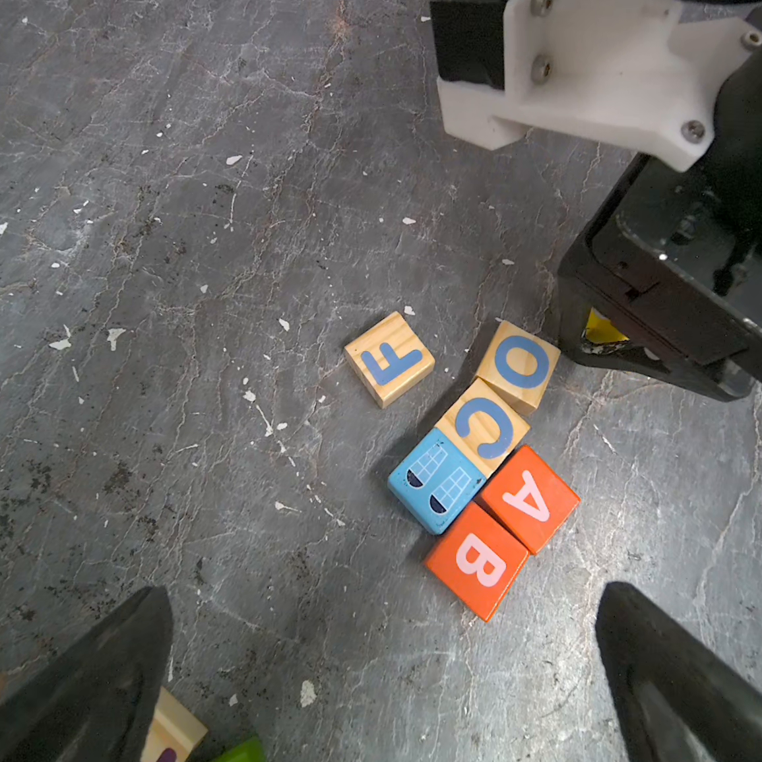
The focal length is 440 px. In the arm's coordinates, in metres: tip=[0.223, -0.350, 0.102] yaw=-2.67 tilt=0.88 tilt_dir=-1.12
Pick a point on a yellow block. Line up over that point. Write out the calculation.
Yellow block: pixel (176, 732)
Going straight down, the gripper lands at: (378, 595)
Gap right in the picture: about -0.069 m
Gap up in the picture: about -0.038 m
Picture right, in the arm's axes = (cos(yaw), sin(yaw)) = (cos(-2.67), sin(-2.67)) = (-0.891, -0.454)
Picture up, in the arm's axes = (-sin(yaw), cos(yaw)) = (0.454, -0.891)
Move = gap right * picture right + gap up * picture up = -0.069 * (-0.891, -0.454) + (-0.038) * (0.454, -0.891) = (0.044, 0.065) m
New position = tip + move = (0.223, -0.350) + (0.044, 0.065) = (0.267, -0.285) m
Distance to move = sqrt(0.044^2 + 0.065^2) = 0.078 m
Lined up already (within 0.02 m)? 0.078 >= 0.02, so no
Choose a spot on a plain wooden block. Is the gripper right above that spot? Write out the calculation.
Plain wooden block: pixel (519, 361)
Going straight down, the gripper lands at: (378, 595)
Gap right in the picture: about 0.063 m
Gap up in the picture: about 0.090 m
Picture right, in the arm's axes = (cos(yaw), sin(yaw)) = (cos(-2.67), sin(-2.67)) = (-0.891, -0.454)
Picture up, in the arm's axes = (-sin(yaw), cos(yaw)) = (0.454, -0.891)
Move = gap right * picture right + gap up * picture up = 0.063 * (-0.891, -0.454) + 0.090 * (0.454, -0.891) = (-0.015, -0.109) m
New position = tip + move = (0.223, -0.350) + (-0.015, -0.109) = (0.208, -0.459) m
Distance to move = sqrt((-0.015)^2 + (-0.109)^2) = 0.110 m
Lined up (within 0.02 m)? 0.110 >= 0.02, so no
